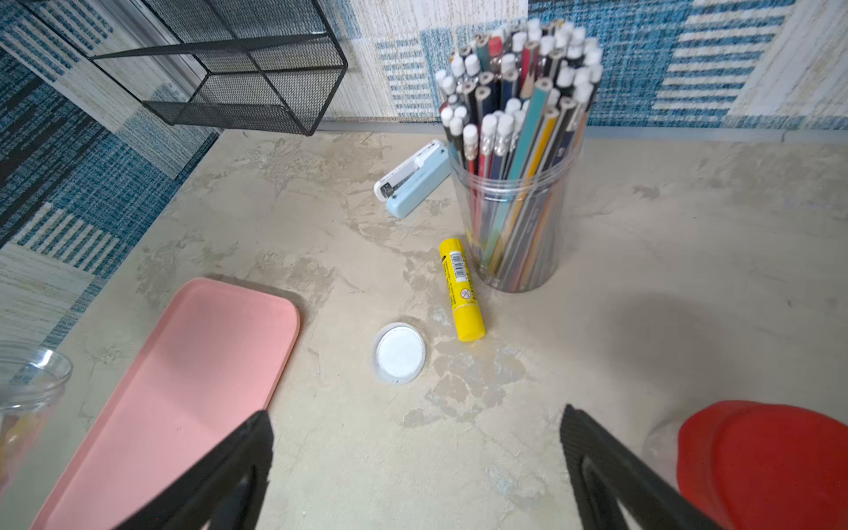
[INFO] the red lid seen at <764, 457> left-right offset from the jaws: 150 mm right.
[INFO] claw tip to the stapler distance: 305 mm.
[INFO] the red lid seen at <764, 457> vertical displacement from end effector boresight, wrist camera: 41 mm down.
[INFO] the yellow glue stick L/R of the jaws: Right.
